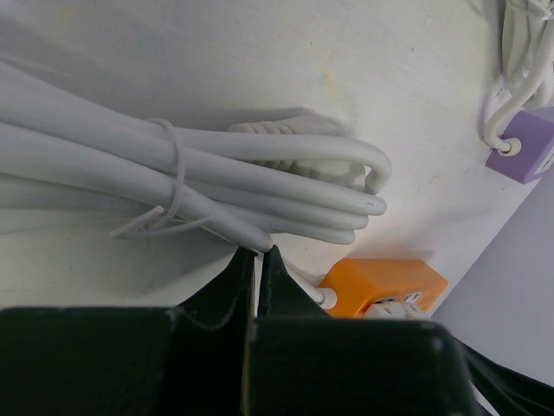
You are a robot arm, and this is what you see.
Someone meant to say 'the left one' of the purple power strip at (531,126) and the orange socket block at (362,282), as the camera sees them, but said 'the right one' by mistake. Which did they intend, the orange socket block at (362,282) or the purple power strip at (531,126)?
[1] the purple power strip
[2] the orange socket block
2
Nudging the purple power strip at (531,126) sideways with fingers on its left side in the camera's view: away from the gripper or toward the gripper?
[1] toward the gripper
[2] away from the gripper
2
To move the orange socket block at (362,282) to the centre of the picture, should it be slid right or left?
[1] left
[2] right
1
